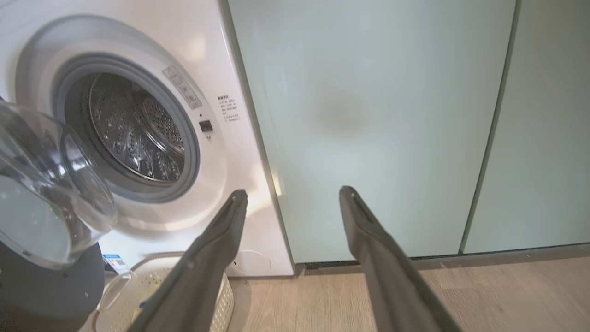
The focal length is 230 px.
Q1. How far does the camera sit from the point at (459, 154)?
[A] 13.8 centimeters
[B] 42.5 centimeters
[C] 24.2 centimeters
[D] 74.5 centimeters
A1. [B] 42.5 centimeters

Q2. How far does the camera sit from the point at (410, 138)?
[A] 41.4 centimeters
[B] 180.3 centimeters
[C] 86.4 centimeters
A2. [A] 41.4 centimeters

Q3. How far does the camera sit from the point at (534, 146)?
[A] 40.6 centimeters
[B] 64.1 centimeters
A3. [A] 40.6 centimeters

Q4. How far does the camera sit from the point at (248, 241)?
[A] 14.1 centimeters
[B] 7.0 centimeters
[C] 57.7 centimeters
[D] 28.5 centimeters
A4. [C] 57.7 centimeters

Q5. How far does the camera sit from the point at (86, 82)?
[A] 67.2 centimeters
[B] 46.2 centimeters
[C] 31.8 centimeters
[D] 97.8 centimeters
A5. [B] 46.2 centimeters

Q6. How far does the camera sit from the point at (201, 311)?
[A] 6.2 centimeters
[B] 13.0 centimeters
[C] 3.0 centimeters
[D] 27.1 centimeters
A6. [A] 6.2 centimeters

